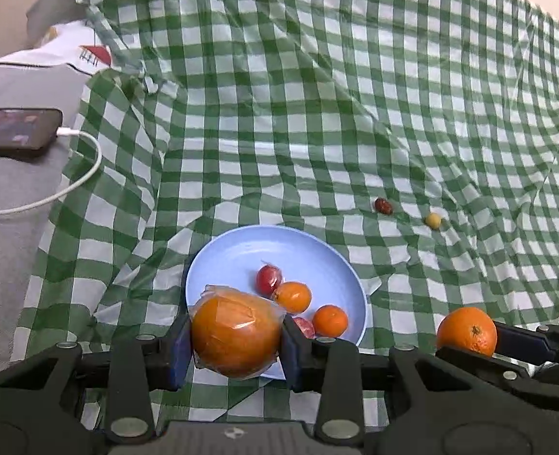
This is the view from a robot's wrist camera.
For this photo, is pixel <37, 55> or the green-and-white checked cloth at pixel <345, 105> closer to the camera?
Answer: pixel <37, 55>
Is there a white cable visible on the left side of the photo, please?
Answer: Yes, a white cable is plugged into a dark device on the left.
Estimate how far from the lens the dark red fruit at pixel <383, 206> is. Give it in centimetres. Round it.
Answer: 54
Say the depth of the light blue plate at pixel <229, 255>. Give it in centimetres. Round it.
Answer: 41
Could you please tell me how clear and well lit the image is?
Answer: The image is fairly clear and evenly lit.
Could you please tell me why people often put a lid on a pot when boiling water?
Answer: A lid keeps the heat in, so the water boils faster.
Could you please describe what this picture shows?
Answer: A black gripper holds a round orange item in clear wrapping above a green-and-white checked cloth, with a pale blue plate of small fruit-like items beneath it and a few more small round items nearby.
